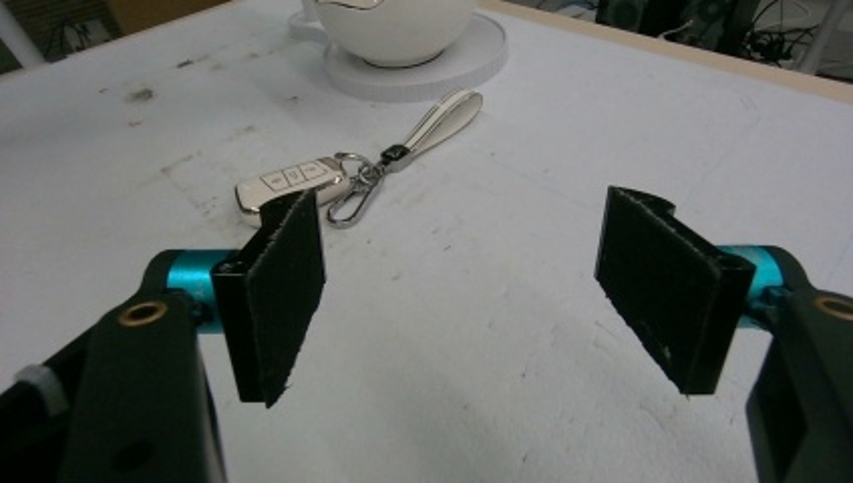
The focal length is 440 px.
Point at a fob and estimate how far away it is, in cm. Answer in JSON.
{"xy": [320, 174], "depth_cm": 26.8}
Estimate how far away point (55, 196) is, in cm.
30.8
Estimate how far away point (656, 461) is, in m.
0.16
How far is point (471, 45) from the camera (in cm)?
38.5
